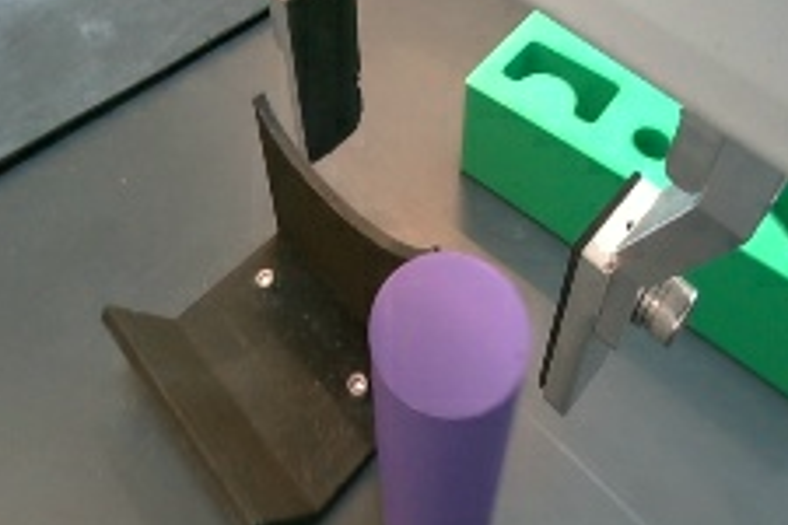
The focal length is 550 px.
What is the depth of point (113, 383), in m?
0.281
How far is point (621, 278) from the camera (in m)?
0.112
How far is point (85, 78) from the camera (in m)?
0.379
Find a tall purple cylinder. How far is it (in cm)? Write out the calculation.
Position in the image: (450, 334)
Endpoints: (376, 416), (513, 416)
Apparent size = 513 − 376 = 137 px
True size ≈ 4.3 cm
Distance = focal length × true size / apparent size = 550 × 4.3 / 137 = 17.3 cm
